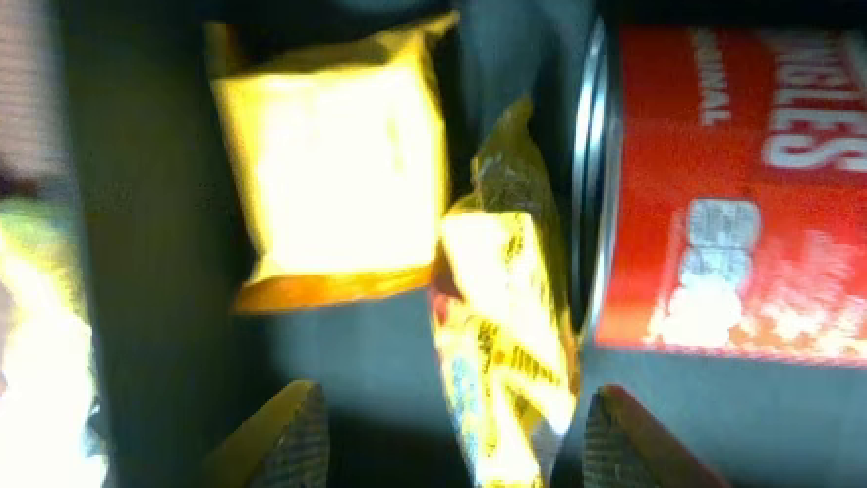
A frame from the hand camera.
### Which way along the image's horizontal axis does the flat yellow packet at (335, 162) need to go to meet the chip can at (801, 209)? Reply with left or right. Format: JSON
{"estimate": "right"}

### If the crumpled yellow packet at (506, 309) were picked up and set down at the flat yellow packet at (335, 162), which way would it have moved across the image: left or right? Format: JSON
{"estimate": "left"}

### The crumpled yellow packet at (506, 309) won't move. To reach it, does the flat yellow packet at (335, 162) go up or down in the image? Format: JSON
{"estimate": "down"}

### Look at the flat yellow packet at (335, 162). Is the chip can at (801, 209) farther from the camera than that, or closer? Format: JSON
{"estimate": "closer"}

